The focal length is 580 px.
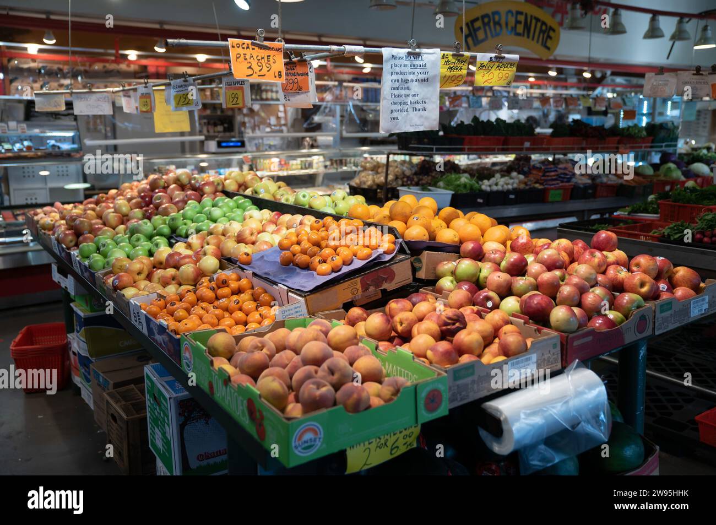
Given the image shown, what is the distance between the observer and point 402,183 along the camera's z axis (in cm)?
676

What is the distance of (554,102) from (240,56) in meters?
7.98

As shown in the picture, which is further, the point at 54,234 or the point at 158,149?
the point at 158,149

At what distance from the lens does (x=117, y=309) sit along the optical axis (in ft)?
11.5

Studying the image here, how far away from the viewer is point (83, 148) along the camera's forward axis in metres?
9.71

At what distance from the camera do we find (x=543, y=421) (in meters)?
2.16

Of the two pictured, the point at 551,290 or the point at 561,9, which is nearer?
the point at 551,290

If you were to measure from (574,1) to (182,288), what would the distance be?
7.49m

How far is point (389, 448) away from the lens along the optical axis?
2053 millimetres

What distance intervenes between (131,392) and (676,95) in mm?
6482

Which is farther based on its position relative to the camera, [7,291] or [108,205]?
[7,291]

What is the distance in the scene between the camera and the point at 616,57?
12.7m

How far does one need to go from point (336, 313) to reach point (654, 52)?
45.4 feet

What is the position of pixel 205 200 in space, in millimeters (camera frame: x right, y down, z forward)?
(-1333, -545, 5070)

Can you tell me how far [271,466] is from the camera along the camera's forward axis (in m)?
1.82

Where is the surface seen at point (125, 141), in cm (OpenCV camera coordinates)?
(-293, -152, 729)

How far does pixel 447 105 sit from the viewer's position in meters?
12.0

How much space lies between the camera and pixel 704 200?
17.0 feet

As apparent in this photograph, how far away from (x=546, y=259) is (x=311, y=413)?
1657mm

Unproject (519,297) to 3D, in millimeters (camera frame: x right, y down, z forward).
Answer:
(782, 171, 2803)

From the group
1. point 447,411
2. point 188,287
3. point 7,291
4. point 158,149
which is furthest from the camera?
point 158,149

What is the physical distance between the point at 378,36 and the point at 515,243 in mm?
7720

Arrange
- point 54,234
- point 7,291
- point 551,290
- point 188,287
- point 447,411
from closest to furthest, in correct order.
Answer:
point 447,411 < point 551,290 < point 188,287 < point 54,234 < point 7,291
